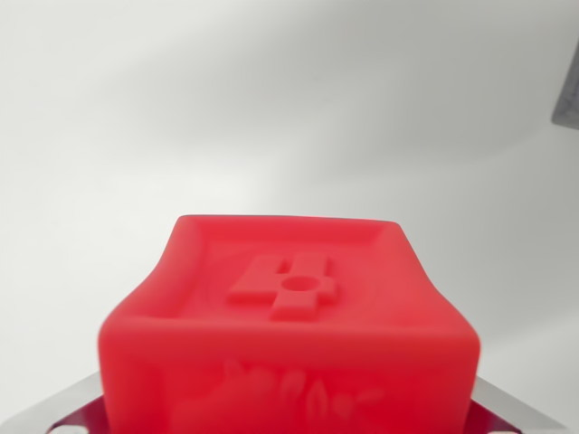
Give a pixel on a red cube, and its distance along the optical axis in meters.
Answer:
(289, 344), 0.070 meters

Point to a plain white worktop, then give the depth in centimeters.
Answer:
(270, 109), 22.6 centimeters

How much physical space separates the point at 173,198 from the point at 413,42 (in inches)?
5.58

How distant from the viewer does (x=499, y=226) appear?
0.24 meters

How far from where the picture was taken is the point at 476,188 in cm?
23.6

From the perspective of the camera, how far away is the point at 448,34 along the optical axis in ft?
0.71

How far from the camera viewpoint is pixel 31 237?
0.810ft

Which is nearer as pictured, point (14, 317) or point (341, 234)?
point (341, 234)

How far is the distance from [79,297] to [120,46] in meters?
0.14

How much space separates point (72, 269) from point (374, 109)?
0.597 feet

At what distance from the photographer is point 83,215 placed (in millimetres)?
243

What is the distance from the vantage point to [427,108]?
0.739 ft

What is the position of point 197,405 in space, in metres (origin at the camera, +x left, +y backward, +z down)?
(0.016, -0.074, 0.030)

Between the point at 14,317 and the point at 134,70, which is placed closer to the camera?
the point at 134,70

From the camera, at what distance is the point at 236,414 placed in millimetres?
74

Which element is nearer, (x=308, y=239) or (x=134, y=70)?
(x=308, y=239)

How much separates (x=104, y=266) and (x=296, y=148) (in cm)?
12.3

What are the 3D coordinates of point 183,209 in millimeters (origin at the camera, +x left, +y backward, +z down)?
(59, -242, -5)

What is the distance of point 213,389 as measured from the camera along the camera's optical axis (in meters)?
0.07
